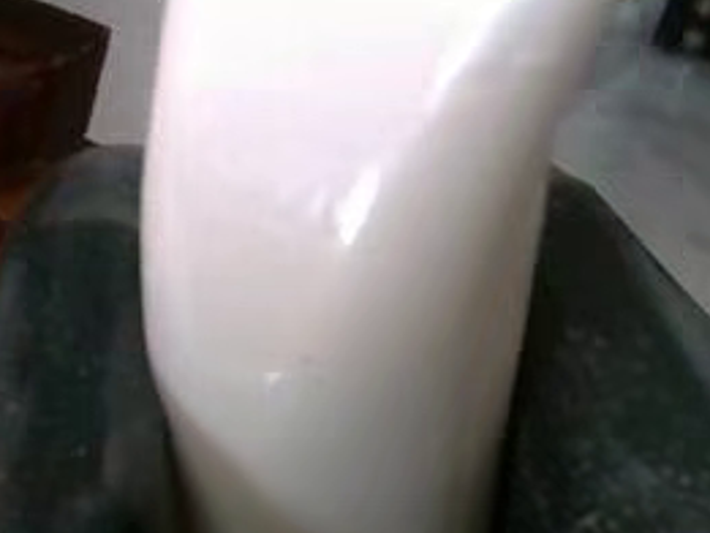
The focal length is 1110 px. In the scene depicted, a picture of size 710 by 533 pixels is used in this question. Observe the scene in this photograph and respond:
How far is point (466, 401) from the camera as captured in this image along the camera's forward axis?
0.206 ft

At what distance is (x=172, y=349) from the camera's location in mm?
62

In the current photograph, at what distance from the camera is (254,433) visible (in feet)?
0.20

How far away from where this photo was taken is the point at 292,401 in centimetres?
6.0
